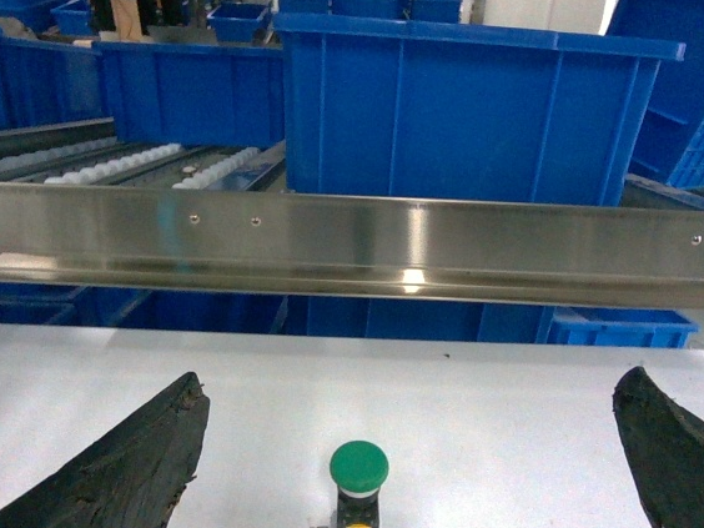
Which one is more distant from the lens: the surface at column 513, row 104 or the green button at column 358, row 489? the surface at column 513, row 104
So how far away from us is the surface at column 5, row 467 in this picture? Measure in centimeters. 40.4 centimeters
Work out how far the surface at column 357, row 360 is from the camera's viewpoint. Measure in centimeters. 52.6 centimeters
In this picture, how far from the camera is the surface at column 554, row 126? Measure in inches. 17.3 inches
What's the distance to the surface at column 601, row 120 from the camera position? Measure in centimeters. 43.8 centimeters
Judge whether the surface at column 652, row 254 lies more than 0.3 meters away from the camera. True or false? true
